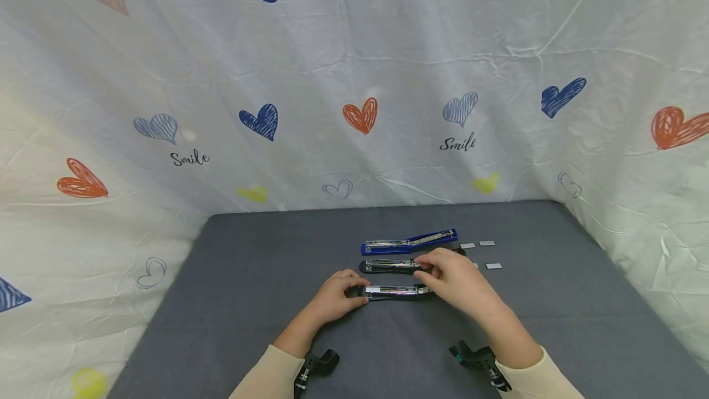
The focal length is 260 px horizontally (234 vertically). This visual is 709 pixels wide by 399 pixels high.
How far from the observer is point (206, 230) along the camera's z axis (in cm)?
73.5

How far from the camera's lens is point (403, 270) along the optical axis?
595mm

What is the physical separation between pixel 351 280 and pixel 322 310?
0.289 ft

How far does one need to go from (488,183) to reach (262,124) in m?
0.555

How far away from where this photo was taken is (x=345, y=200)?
734 mm

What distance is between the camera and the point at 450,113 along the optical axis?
50.8cm

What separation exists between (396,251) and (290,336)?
0.291m

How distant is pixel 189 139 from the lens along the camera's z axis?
54.8 cm

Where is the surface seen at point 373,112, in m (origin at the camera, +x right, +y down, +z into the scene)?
(0.030, -0.192, 0.527)

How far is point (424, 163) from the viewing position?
0.630 metres

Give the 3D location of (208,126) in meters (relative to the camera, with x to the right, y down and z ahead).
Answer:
(-0.301, -0.161, 0.527)

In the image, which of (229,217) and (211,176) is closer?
(211,176)

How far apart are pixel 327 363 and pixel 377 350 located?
9.4cm

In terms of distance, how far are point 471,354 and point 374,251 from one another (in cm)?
29.4

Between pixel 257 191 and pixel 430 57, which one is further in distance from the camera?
pixel 257 191

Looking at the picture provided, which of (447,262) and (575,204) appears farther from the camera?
(575,204)

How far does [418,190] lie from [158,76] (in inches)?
23.47

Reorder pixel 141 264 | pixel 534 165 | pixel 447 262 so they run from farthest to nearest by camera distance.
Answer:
pixel 534 165 → pixel 141 264 → pixel 447 262

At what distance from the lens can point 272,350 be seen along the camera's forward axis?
43.1cm

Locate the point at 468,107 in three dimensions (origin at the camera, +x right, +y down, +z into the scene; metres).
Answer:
(0.219, -0.201, 0.520)

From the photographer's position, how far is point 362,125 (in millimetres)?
533

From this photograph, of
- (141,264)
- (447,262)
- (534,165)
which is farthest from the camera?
(534,165)

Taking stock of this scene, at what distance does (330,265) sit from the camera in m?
0.619
